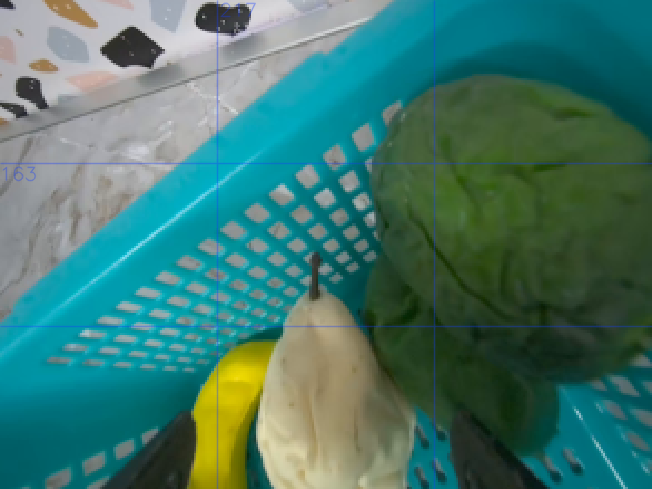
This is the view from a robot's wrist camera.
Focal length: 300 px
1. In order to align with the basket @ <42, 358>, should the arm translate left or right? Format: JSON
{"answer": "left"}
